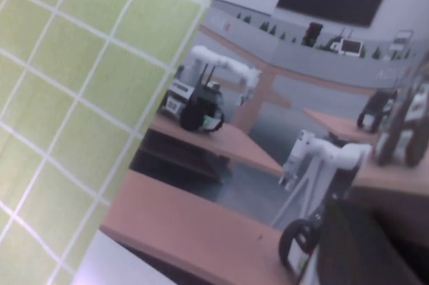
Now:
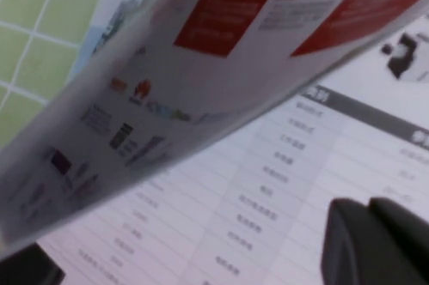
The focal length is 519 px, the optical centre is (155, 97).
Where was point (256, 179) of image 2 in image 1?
out of view
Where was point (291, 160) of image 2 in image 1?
out of view
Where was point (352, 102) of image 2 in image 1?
out of view
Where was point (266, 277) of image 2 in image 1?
out of view
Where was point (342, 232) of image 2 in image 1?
on the gripper
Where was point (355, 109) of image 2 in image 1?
out of view
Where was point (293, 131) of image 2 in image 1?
out of view
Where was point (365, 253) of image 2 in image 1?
on the gripper
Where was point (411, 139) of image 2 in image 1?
out of view
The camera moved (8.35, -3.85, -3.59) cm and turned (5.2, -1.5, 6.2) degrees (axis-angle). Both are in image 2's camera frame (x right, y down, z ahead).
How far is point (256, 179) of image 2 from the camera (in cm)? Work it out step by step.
Match in image 1: out of view, so can't triangulate
Depth by eye ≈ 24.3 cm
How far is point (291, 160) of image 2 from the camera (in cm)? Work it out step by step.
Match in image 1: out of view, so can't triangulate
Depth by eye ≈ 23.9 cm
